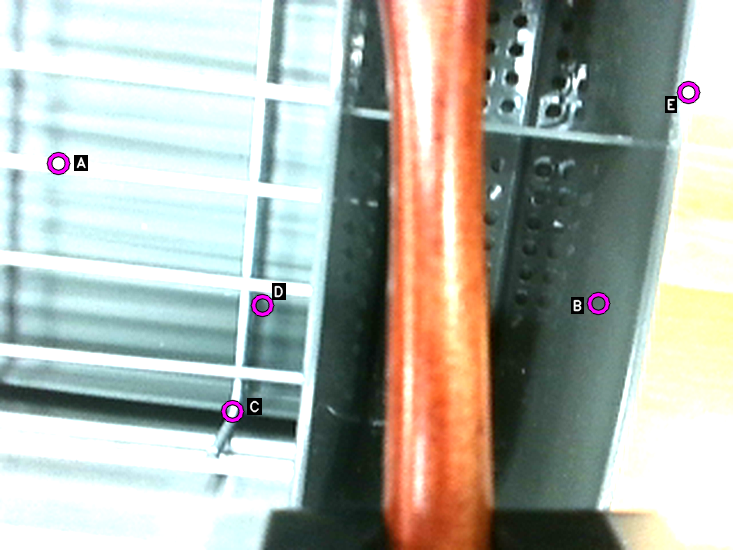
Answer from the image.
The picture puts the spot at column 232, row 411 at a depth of 231 mm.
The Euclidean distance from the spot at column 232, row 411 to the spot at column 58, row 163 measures 95 mm.
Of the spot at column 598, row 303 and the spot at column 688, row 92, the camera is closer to the spot at column 688, row 92.
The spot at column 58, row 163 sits 217 mm from the camera.
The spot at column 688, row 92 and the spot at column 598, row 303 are 42 mm apart.
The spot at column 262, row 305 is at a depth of 240 mm.
